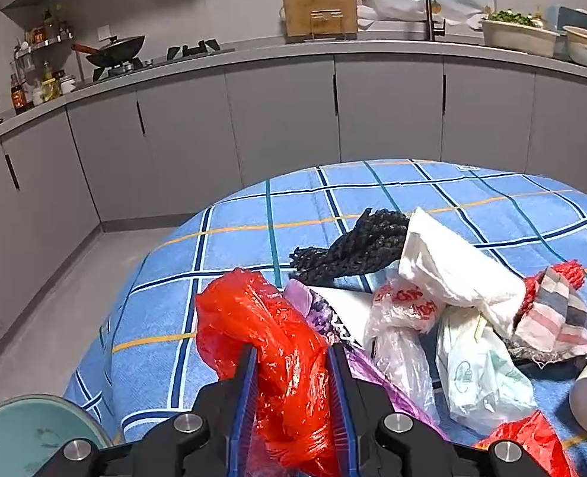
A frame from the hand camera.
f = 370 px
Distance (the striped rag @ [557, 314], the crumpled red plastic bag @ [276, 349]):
8.5 inches
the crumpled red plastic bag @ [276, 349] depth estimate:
4.4 inches
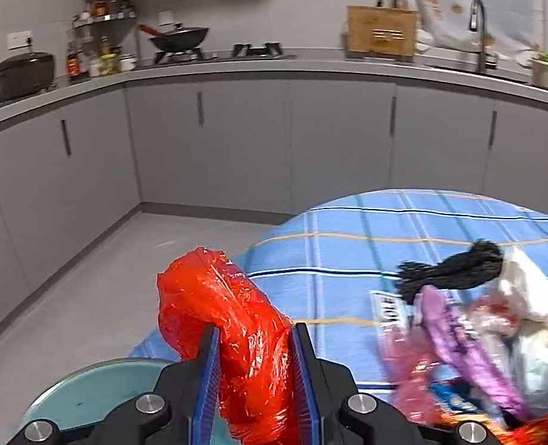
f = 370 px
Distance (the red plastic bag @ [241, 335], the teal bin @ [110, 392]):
11.2 inches
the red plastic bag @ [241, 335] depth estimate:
4.3 inches
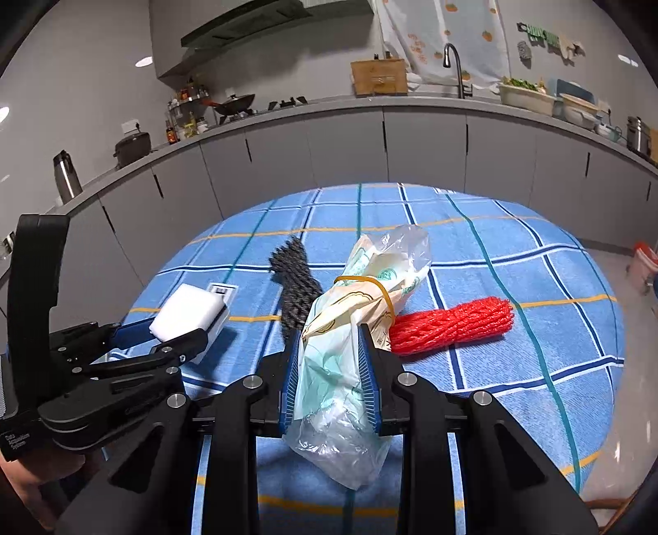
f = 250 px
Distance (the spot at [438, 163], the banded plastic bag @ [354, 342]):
52.0 inches
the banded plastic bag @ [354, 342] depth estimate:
4.5 inches
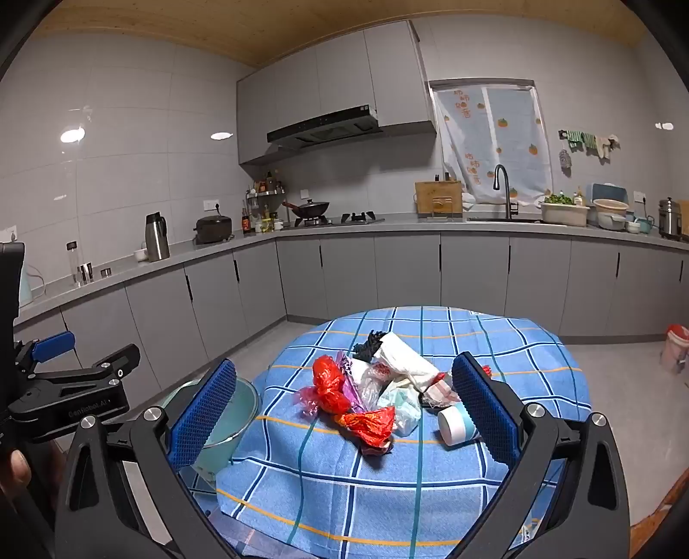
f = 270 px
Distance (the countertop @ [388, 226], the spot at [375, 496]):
59.9 inches
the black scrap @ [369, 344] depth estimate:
18.3 inches
